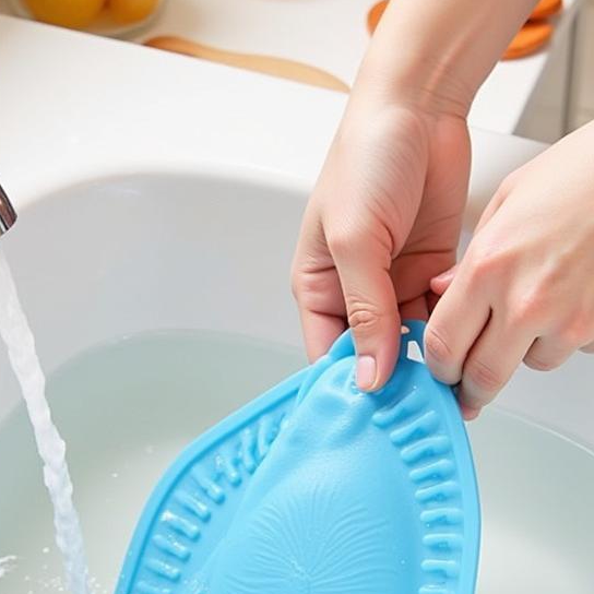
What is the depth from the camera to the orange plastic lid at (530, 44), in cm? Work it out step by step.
Opposite edges: (500, 60), (553, 24)
Physical span across the view ≈ 4.2 cm
Apparent span = √((553 - 500)² + (60 - 24)²) = 64 px
Focal length ≈ 1610 px
Depth = focal length · physical span / apparent span = 1610 · 4.2 / 64 = 105.7 cm
